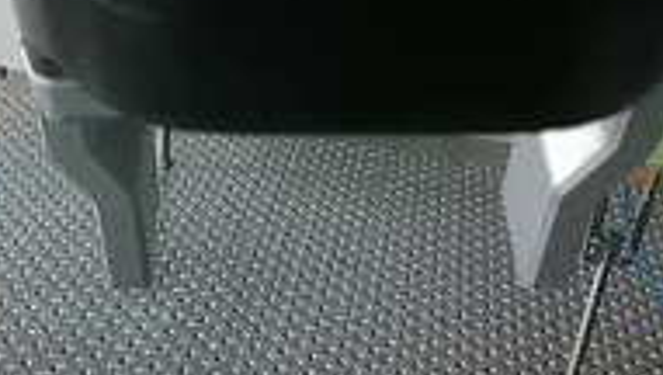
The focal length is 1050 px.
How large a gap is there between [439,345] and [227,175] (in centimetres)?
28.2

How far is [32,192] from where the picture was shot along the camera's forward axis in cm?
86.1

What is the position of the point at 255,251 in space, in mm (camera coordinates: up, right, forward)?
(-50, -60, 821)

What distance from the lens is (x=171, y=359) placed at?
68.8 cm

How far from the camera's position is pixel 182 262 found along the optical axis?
79.4 centimetres

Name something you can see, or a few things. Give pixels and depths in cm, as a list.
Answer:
- post [588, 314]: 67.7 cm

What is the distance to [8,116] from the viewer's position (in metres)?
0.987

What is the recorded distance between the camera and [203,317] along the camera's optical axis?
733 millimetres

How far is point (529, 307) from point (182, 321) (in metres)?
0.260

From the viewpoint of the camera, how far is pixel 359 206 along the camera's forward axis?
2.977 ft

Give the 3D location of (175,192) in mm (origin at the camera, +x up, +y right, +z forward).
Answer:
(-4, -133, 890)

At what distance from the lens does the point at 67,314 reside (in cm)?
71.8

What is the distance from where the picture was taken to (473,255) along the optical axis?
0.857 meters
